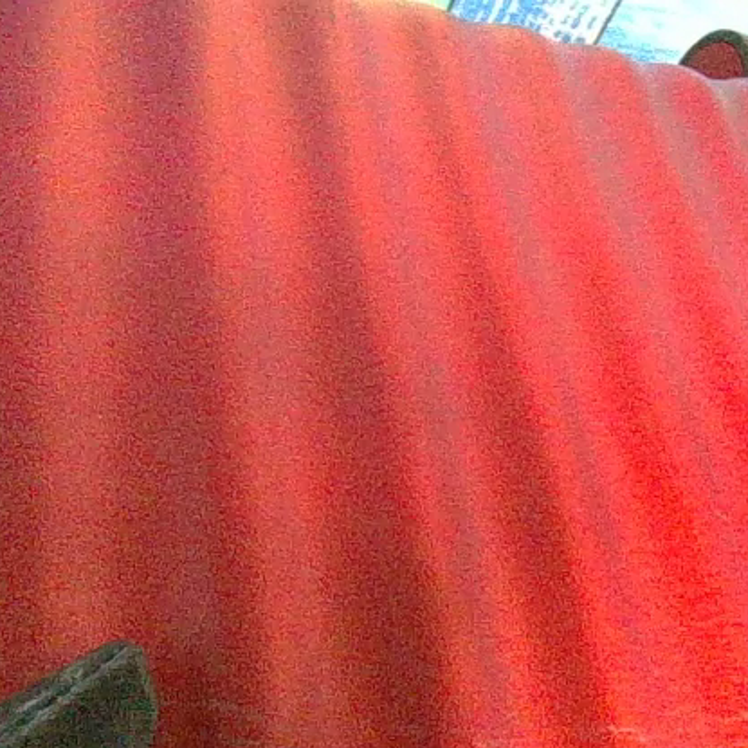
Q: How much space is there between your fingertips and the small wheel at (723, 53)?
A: 310 mm.
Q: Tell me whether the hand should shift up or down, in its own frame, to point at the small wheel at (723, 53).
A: Up.
